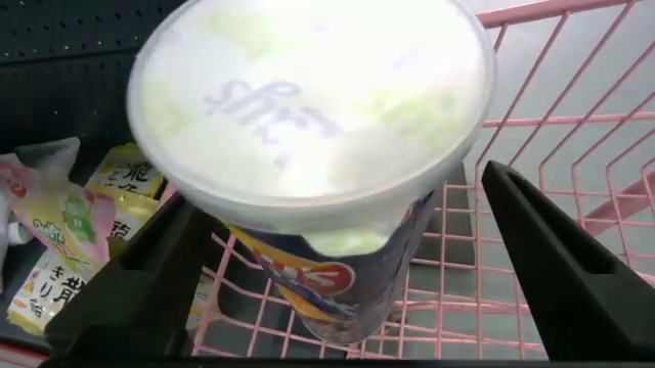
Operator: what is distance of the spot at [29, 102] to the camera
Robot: Maybe 19.4 inches.
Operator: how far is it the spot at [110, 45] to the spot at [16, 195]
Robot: I'd say 7.0 inches.
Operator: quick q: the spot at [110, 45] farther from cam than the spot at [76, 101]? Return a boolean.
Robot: False
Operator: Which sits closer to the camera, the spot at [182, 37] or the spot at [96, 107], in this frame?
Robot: The spot at [182, 37], it seems.
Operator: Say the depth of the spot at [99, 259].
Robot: Its depth is about 8.8 inches.
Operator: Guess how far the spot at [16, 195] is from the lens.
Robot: Its depth is about 10.8 inches.
